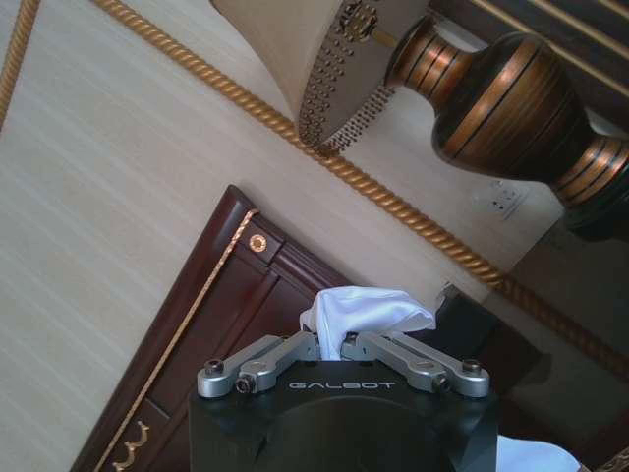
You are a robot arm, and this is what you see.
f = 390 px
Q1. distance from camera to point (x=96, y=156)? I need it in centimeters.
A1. 92.1cm

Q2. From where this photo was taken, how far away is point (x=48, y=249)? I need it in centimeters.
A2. 99.4cm

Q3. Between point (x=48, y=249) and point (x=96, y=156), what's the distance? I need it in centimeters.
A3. 29.0cm

